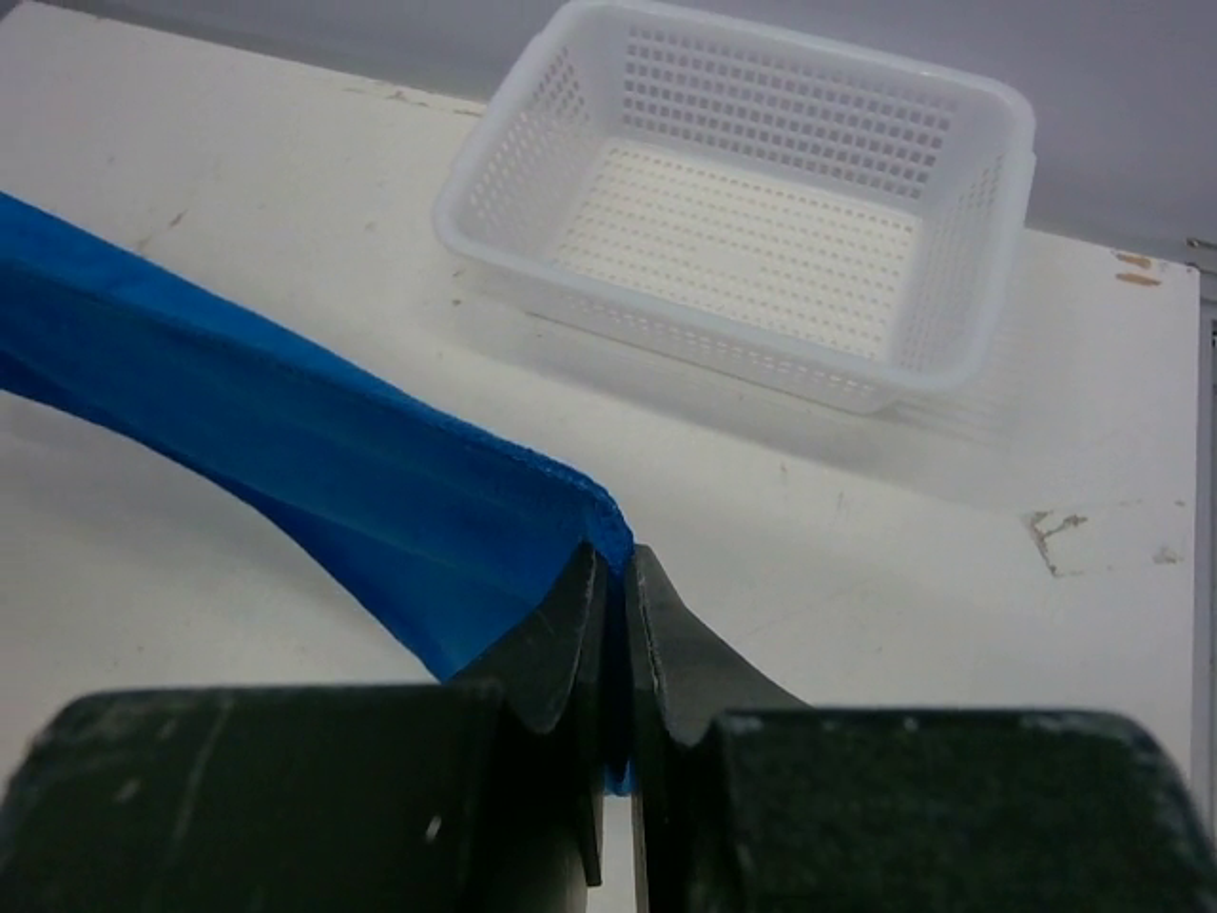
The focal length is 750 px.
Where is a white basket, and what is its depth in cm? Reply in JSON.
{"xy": [774, 208], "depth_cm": 59.4}
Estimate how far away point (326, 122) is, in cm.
65.2
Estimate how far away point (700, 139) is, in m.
0.607
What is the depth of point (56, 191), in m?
0.623
